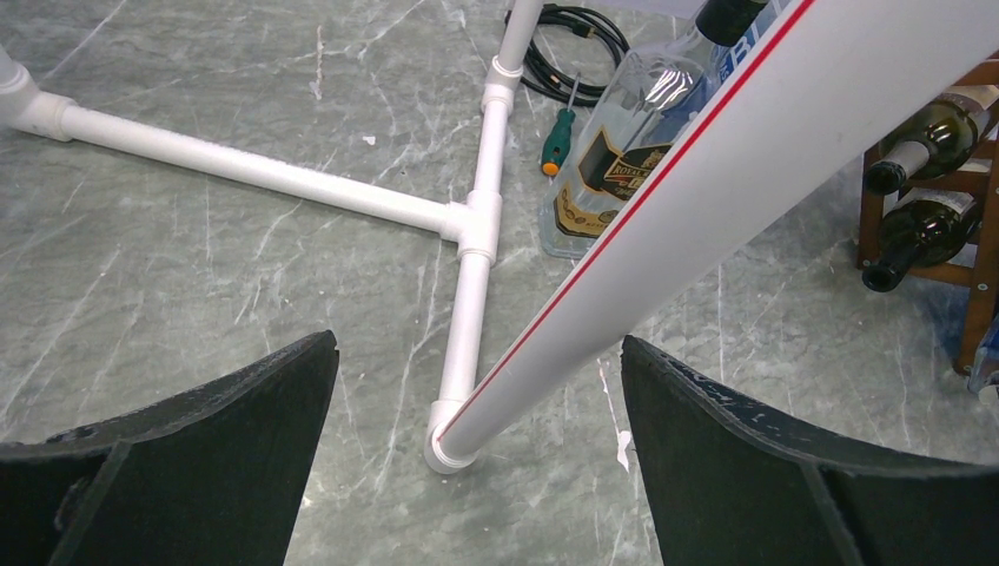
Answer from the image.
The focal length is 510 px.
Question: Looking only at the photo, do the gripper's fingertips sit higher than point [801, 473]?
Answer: yes

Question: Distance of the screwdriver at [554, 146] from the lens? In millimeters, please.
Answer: ~521 millimeters

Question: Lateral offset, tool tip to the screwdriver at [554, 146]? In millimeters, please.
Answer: right: 60 millimeters

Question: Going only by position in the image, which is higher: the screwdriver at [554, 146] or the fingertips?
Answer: the screwdriver at [554, 146]

